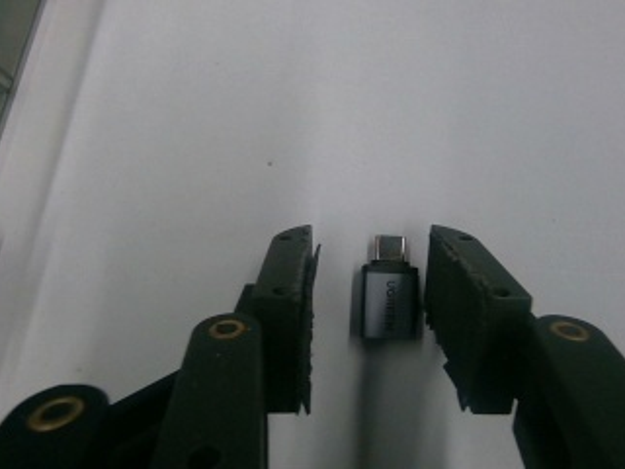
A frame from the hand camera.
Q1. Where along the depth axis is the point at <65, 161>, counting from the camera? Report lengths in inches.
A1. 5.0

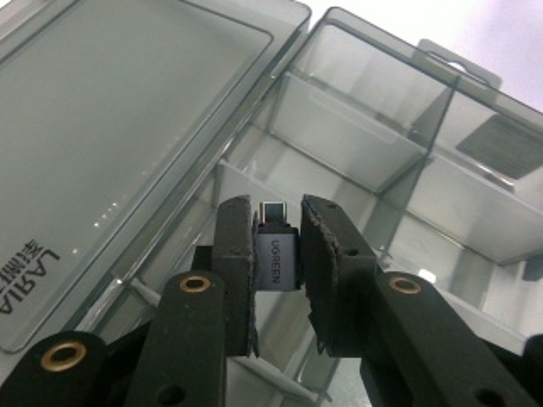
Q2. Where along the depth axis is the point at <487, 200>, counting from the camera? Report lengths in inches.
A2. 5.9

